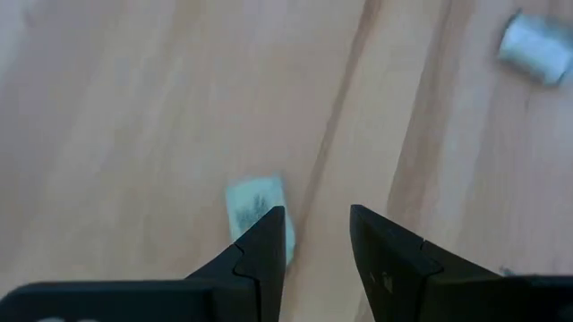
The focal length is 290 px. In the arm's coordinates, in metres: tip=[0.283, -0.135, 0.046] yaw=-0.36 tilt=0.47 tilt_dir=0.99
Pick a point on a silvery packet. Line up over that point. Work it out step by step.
Silvery packet: pixel (535, 40)
Going straight down, the gripper lands at: (295, 208)
Error right in the image: about 0.146 m
Error up in the image: about 0.101 m
Image right, in the arm's axes = (cos(yaw), sin(yaw)) = (cos(-0.36), sin(-0.36)) = (0.936, -0.352)
Image up, in the arm's axes = (-sin(yaw), cos(yaw)) = (0.352, 0.936)
Move = error right * image right + error up * image up = 0.146 * (0.936, -0.352) + 0.101 * (0.352, 0.936) = (0.172, 0.043) m
Goal = tip + move = (0.283, -0.135) + (0.172, 0.043) = (0.455, -0.092) m
Distance to move = sqrt(0.172^2 + 0.043^2) = 0.177 m
Already lined up (within 0.02 m)? 0.177 >= 0.02, so no
